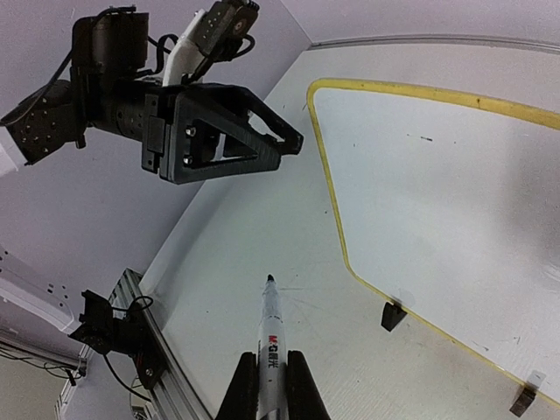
the spot at [264, 255] further from lens than the spot at [109, 14]
Write 1 for yes and 0 for no.
1
nearer the camera? the spot at [514, 314] or the spot at [290, 190]
The spot at [514, 314].
If I'm looking through this camera, how far away is the spot at [101, 281]?
23.8 inches.
